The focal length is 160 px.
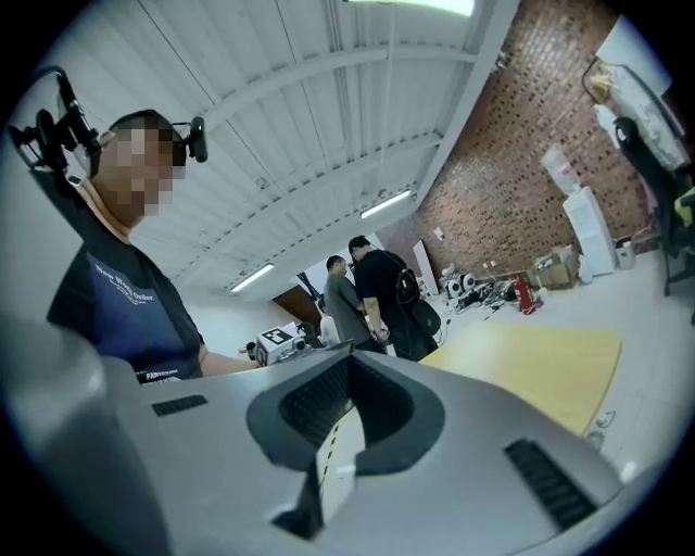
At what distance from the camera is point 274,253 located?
3.926 metres

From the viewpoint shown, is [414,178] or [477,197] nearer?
[477,197]

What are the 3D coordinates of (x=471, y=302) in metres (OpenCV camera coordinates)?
(2.257, 0.576, 2.564)

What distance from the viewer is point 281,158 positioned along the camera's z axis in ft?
5.589

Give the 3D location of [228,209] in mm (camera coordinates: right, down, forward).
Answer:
(-1704, -883, 1958)

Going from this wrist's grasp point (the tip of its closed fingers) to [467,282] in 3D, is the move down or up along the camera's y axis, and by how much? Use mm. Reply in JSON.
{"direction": "down", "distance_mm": 216}

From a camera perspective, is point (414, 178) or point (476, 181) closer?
point (476, 181)

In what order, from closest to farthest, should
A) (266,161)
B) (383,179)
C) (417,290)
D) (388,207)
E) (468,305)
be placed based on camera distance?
(417,290), (266,161), (468,305), (383,179), (388,207)

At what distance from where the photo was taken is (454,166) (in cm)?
238.2

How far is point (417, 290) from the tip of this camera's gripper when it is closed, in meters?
1.228

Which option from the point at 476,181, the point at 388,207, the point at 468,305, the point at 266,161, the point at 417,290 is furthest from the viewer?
the point at 388,207

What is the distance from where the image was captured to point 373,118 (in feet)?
5.506

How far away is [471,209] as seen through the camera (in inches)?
99.92

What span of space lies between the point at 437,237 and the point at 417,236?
3.706ft

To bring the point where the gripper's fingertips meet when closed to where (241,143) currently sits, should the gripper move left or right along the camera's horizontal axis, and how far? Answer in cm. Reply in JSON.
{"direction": "left", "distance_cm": 109.8}

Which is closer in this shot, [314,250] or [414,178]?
[414,178]

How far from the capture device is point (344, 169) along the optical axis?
7.649 ft

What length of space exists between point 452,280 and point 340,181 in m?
3.265

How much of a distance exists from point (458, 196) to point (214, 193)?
400.7 cm

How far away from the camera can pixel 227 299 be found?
12.761ft

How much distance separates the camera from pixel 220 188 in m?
1.597

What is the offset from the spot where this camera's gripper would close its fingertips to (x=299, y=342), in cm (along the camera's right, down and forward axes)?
(-9.5, 9.6, 21.1)

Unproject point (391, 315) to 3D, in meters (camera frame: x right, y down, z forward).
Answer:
(0.319, 0.329, 1.170)

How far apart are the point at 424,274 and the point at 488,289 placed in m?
3.309

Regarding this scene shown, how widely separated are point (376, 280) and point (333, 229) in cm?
326.5

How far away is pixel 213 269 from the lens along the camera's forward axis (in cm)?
301.8

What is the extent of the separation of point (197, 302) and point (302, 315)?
13.433 feet
